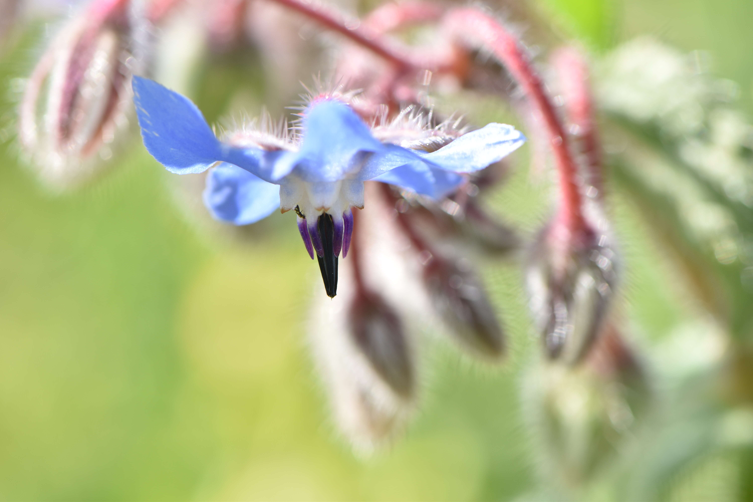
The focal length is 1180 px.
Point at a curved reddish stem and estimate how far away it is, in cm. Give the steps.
Position in the image: (533, 91)
Edges: (470, 7), (585, 226)
Size in pixels = sqrt((585 - 470)^2 + (226 - 7)^2) = 247 px
Physical size ≈ 1.9 cm
Distance from the camera = focal length * physical size / size in pixels = 1180 * 1.9 / 247 = 9.1 cm
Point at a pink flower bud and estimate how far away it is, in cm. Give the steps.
Position in the image: (571, 289)
Edges: (565, 361), (580, 232)
Size in pixels = sqrt((580 - 565)^2 + (361 - 232)^2) = 130 px
Physical size ≈ 1.0 cm
Distance from the camera = focal length * physical size / size in pixels = 1180 * 1.0 / 130 = 9.1 cm
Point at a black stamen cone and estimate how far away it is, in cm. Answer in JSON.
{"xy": [328, 254], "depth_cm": 7.3}
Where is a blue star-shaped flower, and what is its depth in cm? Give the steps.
Position in the image: (305, 167)
Edges: (148, 149), (519, 146)
Size in pixels = sqrt((519 - 148)^2 + (149 - 146)^2) = 371 px
Physical size ≈ 2.1 cm
Distance from the camera = focal length * physical size / size in pixels = 1180 * 2.1 / 371 = 6.7 cm
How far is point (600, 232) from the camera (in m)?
0.09
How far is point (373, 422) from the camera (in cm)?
11.0
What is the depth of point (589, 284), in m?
0.09
